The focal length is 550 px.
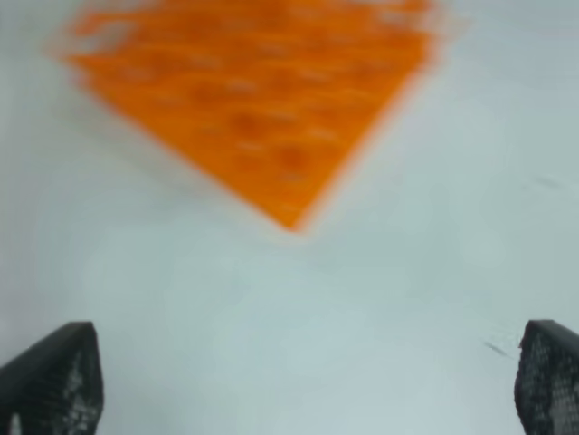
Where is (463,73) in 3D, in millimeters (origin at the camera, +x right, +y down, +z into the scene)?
(130, -109, 418)

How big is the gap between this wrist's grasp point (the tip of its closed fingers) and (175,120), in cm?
25.8

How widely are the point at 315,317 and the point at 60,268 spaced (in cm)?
18.0

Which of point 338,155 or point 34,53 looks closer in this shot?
point 338,155

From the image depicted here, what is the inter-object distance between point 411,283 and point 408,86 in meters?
0.145

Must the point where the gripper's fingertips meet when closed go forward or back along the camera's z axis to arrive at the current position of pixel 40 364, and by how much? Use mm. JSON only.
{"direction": "back", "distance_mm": 18}

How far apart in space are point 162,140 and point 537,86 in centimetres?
28.1

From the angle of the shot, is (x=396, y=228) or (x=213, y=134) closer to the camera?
(x=213, y=134)

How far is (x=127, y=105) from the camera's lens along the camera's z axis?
346mm

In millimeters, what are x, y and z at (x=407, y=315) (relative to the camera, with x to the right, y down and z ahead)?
(80, 67, 383)

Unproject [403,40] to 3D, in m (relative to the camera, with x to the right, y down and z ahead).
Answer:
(0.076, -0.121, 0.377)

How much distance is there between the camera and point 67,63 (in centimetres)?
41.4

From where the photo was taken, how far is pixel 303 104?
1.183ft

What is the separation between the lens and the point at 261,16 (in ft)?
1.207

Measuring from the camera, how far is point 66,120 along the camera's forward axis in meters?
0.406

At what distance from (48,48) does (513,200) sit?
0.360 meters

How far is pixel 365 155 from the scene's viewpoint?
1.327 ft

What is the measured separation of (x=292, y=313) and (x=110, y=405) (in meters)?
0.134

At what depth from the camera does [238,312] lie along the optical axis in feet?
1.249

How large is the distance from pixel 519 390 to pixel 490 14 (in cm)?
37.6

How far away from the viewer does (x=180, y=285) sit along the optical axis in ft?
1.259

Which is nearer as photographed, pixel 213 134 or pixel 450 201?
pixel 213 134

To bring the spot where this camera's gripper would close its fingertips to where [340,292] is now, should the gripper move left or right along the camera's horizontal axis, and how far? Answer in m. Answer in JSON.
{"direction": "right", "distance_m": 0.032}

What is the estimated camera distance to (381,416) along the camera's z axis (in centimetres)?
37.0

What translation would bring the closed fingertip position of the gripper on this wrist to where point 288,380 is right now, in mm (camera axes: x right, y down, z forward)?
(-5, 79, 253)
